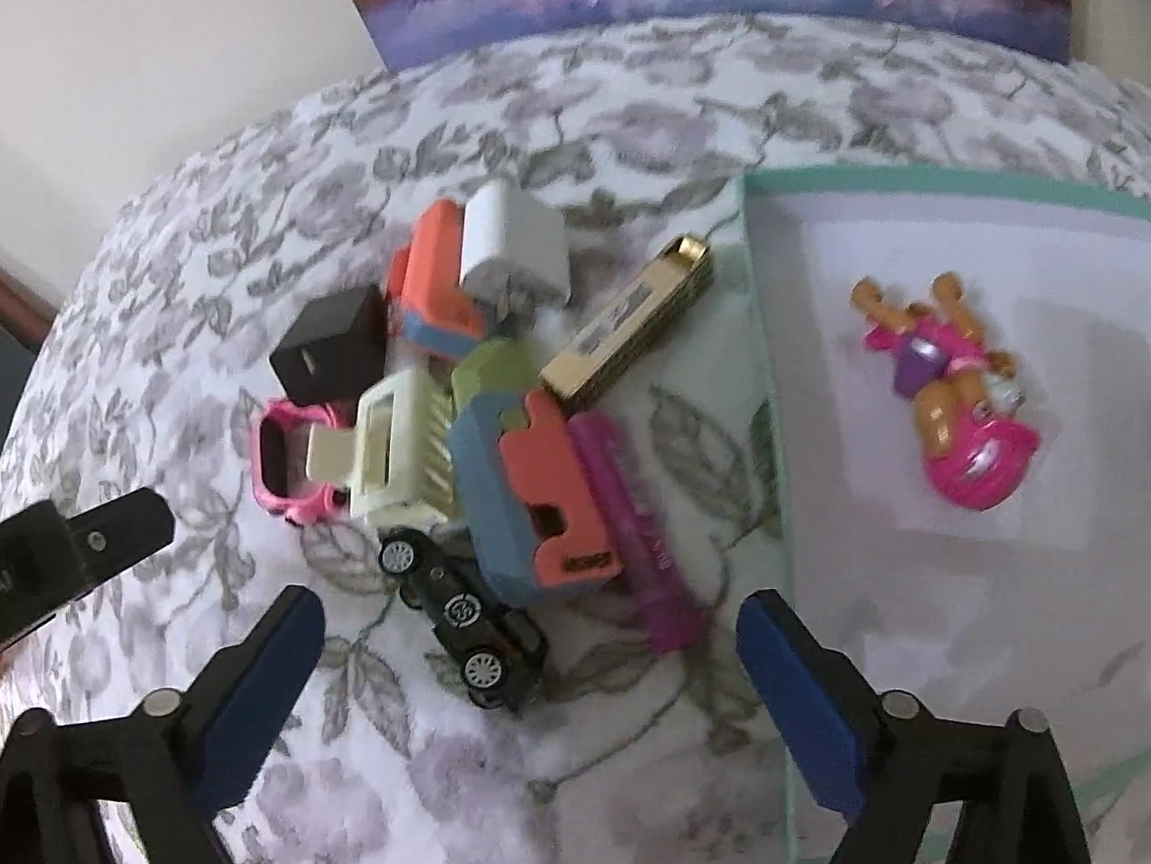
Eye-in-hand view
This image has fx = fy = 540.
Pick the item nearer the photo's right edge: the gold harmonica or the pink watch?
the gold harmonica
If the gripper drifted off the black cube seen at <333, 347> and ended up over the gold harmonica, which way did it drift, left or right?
right
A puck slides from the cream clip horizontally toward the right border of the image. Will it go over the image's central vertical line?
yes
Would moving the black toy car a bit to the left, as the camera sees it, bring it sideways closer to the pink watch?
yes
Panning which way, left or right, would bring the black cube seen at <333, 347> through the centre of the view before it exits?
left
